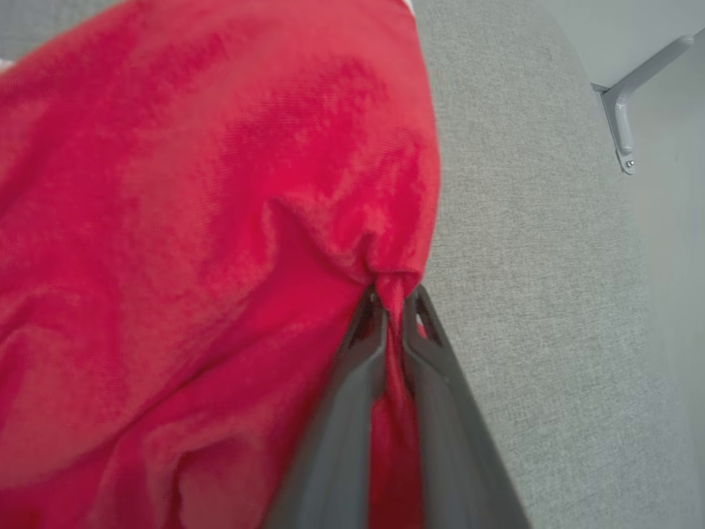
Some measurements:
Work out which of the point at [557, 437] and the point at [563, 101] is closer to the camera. point at [557, 437]
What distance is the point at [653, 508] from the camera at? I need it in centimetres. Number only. 19.5
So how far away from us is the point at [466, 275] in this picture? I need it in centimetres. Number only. 18.6
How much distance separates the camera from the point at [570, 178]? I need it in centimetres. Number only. 22.4
